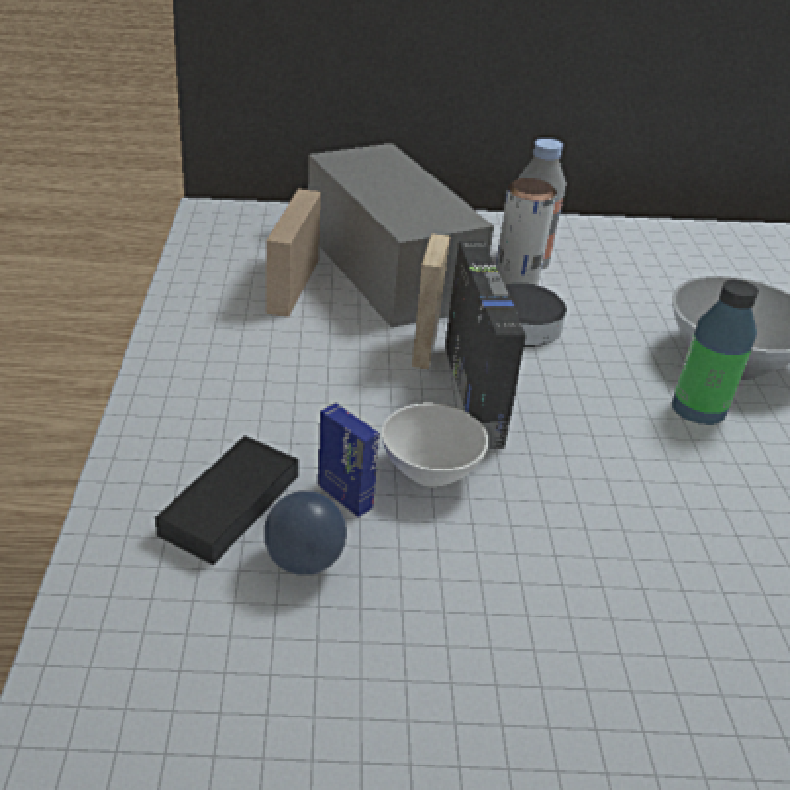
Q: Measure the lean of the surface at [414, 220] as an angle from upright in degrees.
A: Roughly 90 deg.
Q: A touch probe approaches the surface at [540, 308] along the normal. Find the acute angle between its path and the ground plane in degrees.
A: Roughly 89 deg.
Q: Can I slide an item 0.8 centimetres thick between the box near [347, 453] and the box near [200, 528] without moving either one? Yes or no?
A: Yes.
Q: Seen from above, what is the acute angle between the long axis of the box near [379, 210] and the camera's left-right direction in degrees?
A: Roughly 63 deg.
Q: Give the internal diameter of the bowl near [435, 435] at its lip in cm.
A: Roughly 8.8 centimetres.
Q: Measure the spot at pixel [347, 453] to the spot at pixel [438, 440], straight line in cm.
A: Roughly 12.4 centimetres.
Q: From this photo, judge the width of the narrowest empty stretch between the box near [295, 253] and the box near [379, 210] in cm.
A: Roughly 1.6 centimetres.
